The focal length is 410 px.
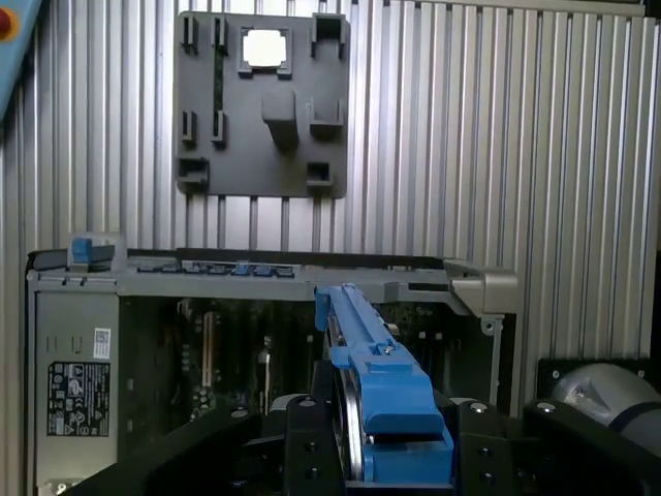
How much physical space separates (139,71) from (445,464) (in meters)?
0.547

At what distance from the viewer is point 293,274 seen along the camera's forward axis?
0.371 metres

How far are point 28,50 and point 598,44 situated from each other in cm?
72.1

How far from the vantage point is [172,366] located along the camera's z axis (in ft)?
1.589

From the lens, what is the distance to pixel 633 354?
1.811 feet

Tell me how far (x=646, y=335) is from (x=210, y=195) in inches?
23.95

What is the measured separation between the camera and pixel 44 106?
0.490 metres

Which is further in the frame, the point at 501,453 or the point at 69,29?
the point at 69,29

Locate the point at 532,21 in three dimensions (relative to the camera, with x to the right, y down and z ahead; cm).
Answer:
(26.5, -30.5, 53.0)

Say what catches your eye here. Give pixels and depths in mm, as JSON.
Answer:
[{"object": "disk", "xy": [377, 377], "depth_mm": 120}]

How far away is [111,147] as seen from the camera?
496mm

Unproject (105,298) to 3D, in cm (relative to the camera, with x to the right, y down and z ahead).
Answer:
(-18.7, 3.7, 34.0)

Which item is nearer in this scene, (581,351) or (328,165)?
(328,165)

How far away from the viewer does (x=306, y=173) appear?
0.505 metres

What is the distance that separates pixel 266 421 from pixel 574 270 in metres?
0.544

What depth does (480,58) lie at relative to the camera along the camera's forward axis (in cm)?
52.7

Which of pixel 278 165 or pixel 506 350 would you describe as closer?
pixel 506 350

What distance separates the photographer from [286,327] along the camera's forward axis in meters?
0.498
